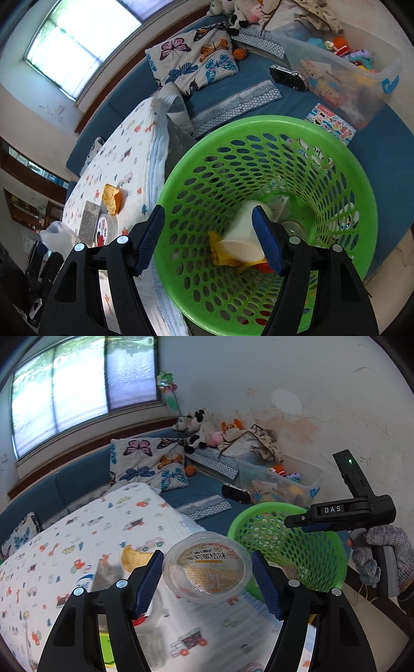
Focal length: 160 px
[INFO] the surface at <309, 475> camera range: 75.8 centimetres
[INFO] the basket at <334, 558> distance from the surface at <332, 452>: 64.9 centimetres
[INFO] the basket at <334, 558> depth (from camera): 26.2 centimetres
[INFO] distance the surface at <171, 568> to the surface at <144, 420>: 201.0 centimetres
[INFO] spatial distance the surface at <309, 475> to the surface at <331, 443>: 23.6 centimetres
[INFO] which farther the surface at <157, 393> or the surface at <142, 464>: the surface at <157, 393>
